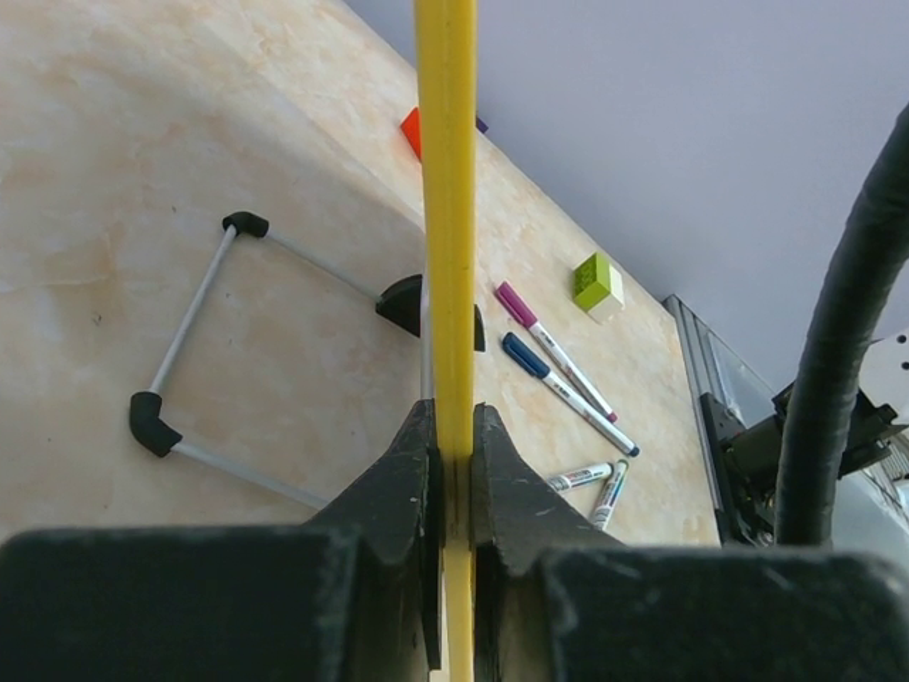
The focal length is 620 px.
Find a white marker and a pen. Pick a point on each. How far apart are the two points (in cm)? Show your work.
White marker: pixel (597, 472), depth ≈ 41.9 cm
Pen: pixel (504, 291), depth ≈ 49.4 cm
Offset across the image ≈ 14.1 cm
Depth offset = 49.4 - 41.9 = 7.5 cm
Distance = sqrt(offset across the image^2 + depth offset^2) = sqrt(14.1^2 + 7.5^2) = 16.0 cm
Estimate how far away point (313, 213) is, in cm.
38.8
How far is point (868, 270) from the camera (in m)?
0.086
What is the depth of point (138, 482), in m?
0.217
